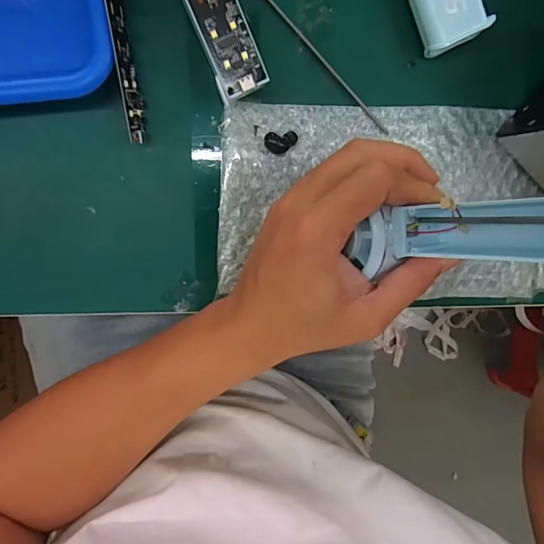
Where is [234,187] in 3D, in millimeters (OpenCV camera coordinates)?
(-24, -54, 267)

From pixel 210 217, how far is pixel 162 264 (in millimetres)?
45

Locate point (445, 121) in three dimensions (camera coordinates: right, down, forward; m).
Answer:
(0.110, -0.095, 0.267)

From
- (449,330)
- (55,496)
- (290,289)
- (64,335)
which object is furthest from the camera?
(449,330)

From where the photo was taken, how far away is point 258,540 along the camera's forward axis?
247 millimetres

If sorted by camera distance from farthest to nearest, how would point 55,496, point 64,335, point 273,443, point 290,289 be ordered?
point 64,335, point 273,443, point 55,496, point 290,289

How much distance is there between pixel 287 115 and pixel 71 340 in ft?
1.003

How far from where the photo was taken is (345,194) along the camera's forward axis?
0.198m

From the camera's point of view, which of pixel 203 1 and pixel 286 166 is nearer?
pixel 203 1

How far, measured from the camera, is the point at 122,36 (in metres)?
0.224

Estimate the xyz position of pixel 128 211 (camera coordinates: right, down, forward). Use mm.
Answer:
(-92, -39, 265)

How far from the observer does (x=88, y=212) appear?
0.263 m

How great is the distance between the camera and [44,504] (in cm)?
24.6

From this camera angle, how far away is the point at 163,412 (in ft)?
0.836

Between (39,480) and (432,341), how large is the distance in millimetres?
1026

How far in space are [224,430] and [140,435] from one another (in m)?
0.070

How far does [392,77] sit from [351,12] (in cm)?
4.7

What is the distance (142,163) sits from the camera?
0.261 m

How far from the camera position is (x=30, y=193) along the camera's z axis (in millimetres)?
258

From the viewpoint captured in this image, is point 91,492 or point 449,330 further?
point 449,330

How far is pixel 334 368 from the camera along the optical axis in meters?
0.445

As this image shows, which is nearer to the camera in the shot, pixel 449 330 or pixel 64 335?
pixel 64 335

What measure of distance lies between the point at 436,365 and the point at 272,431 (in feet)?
3.101
